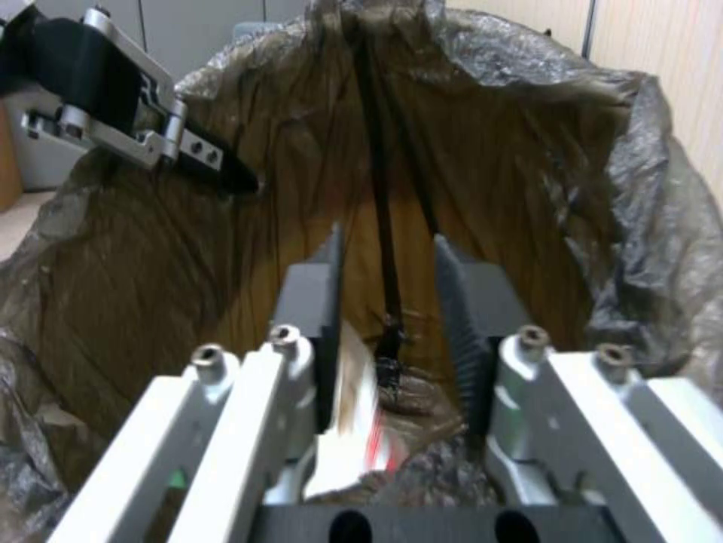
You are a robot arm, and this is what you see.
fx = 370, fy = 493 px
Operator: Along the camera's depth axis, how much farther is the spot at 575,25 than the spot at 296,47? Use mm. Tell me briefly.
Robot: By about 796 millimeters.
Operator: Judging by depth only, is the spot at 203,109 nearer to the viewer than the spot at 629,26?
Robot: yes
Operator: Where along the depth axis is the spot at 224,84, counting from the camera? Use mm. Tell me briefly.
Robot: Maybe 216 millimeters.
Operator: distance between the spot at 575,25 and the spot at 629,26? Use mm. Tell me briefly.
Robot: Somewhere around 146 millimeters.
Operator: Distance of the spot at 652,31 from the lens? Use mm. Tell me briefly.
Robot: Close to 859 millimeters.
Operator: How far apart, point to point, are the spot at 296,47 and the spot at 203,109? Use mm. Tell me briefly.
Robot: Approximately 62 millimeters.
